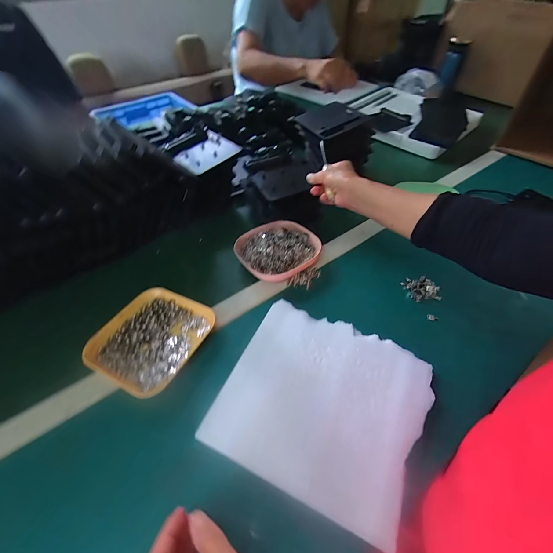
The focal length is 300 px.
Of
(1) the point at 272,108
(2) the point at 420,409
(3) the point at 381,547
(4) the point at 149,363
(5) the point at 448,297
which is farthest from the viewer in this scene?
(1) the point at 272,108

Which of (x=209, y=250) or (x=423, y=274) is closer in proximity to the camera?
(x=423, y=274)

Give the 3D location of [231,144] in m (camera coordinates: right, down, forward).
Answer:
(-0.090, -0.266, 0.595)

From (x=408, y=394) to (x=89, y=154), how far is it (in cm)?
54.6

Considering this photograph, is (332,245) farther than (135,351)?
Yes

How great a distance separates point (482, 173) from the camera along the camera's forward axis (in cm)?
71.8

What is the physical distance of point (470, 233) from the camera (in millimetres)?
335

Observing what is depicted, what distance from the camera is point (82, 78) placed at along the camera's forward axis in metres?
1.426

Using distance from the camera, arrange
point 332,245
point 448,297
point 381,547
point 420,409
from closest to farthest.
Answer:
point 381,547 → point 420,409 → point 448,297 → point 332,245

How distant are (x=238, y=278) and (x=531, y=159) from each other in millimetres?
799

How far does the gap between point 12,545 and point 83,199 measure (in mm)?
408

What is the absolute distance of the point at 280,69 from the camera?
0.889 meters

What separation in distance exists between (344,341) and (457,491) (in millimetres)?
192

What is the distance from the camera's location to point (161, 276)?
0.571 meters

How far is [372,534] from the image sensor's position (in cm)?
27.9

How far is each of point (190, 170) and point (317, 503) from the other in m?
0.539

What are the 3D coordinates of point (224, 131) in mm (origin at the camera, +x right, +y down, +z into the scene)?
(-132, -370, 753)

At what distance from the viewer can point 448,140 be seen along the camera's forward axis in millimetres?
748

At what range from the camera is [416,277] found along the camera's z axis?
50.2 centimetres

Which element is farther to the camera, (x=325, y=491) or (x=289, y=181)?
(x=289, y=181)

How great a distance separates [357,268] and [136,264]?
0.402m

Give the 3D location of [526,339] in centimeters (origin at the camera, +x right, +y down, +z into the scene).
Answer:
(35.2, 8.8, 41.6)

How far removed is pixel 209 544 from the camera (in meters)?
0.234
